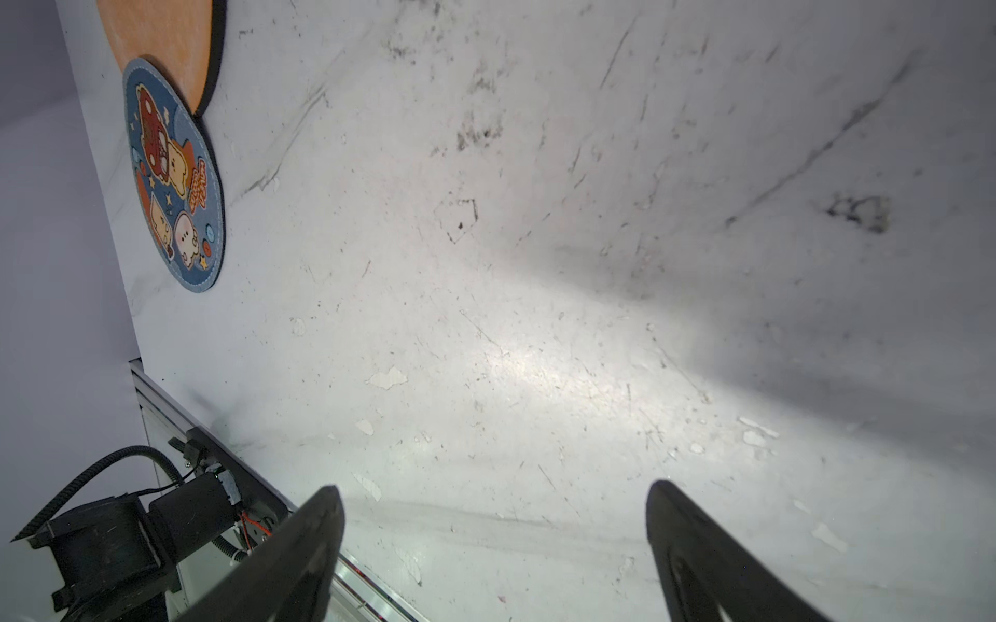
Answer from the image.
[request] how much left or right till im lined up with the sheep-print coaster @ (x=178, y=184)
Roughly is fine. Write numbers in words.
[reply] left two hundred seventy-nine millimetres
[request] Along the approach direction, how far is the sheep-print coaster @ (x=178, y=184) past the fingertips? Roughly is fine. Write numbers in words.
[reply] two hundred fifty-four millimetres
